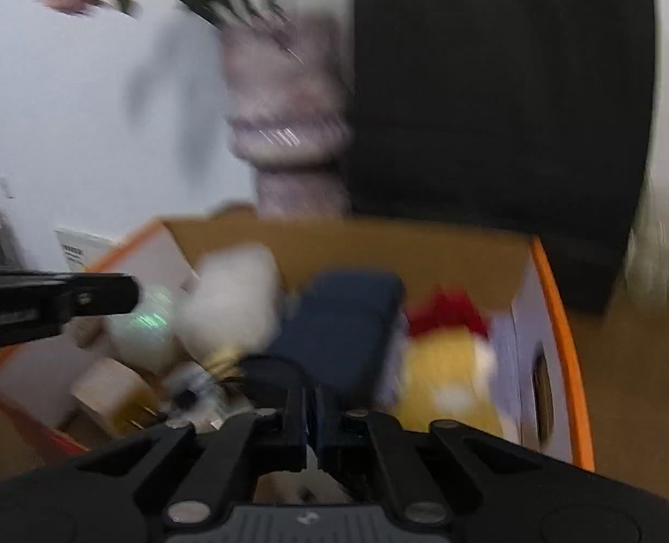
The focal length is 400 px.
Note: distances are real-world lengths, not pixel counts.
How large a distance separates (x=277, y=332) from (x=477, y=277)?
0.514 ft

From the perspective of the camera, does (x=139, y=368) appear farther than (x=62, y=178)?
No

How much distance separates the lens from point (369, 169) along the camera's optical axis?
349 millimetres

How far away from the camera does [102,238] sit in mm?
846

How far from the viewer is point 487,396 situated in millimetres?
179

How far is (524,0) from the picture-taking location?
22.2 centimetres

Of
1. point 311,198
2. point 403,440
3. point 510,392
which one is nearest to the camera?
point 403,440

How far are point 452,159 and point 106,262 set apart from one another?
0.953 ft

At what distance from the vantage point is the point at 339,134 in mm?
377

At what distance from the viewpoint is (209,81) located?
0.504m

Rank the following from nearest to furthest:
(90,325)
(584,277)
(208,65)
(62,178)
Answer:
1. (90,325)
2. (584,277)
3. (208,65)
4. (62,178)

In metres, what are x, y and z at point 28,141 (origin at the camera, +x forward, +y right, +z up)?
(0.830, -0.830, 0.380)

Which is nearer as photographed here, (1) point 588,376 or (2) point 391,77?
(1) point 588,376

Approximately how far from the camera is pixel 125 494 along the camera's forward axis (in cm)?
5.3

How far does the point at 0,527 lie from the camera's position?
0.116ft

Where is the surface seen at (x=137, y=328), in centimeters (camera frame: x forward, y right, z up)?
(25.2, -13.5, -3.8)

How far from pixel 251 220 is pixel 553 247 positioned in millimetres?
250

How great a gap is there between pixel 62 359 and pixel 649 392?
1.418 ft

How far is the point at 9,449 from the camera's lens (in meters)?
0.197

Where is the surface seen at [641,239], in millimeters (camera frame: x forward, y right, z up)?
(313, 304, 37)

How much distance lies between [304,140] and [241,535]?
0.355 meters

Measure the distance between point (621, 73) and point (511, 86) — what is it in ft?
0.291

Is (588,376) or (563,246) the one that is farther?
(563,246)
